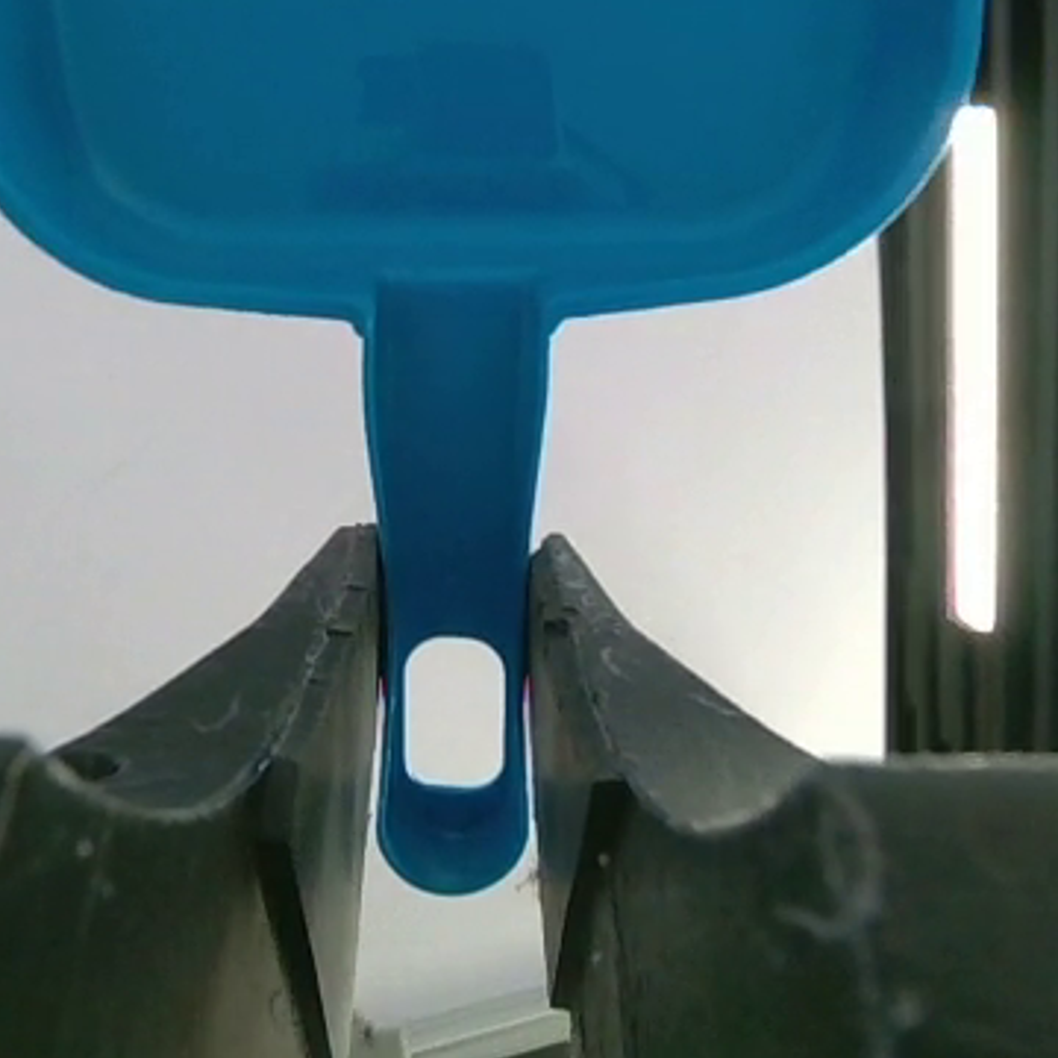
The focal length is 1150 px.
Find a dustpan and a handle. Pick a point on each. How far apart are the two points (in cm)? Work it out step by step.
Dustpan: at (448, 16), depth ≈ 14.5 cm
Handle: at (454, 354), depth ≈ 13.5 cm
Offset across the image ≈ 4.3 cm
Depth offset = 14.5 − 13.5 = 1.0 cm
Total distance = √(offset across the image² + depth offset²) = √(4.3² + 1.0²) = 4.4 cm
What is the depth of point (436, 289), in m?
0.135
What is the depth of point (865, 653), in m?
0.869
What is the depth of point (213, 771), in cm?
7.0
